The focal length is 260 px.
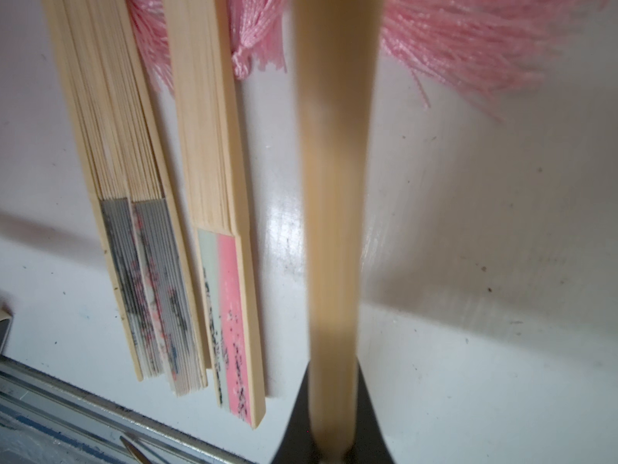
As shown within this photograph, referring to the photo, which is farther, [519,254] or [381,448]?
[519,254]

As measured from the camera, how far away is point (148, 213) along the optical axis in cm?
12.9

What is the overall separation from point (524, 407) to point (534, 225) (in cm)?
8.4

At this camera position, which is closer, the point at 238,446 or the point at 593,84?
the point at 593,84

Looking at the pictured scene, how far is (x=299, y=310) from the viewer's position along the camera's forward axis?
13.1 centimetres

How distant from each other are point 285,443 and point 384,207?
0.078 meters

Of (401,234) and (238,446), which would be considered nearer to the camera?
(401,234)

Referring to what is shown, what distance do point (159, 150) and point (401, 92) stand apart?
0.105 meters

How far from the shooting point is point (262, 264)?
128mm

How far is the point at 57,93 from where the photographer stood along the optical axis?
0.430 ft

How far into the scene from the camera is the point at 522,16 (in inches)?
2.87

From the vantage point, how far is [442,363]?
11.8cm

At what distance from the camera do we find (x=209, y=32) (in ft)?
0.306

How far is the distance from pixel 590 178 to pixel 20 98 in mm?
248

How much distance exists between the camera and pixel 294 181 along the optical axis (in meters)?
0.109

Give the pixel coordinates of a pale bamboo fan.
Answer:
(331, 201)

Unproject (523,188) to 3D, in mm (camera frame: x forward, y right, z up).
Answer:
(87, 76, 14)

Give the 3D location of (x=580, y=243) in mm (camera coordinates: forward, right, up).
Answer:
(87, 97, -4)
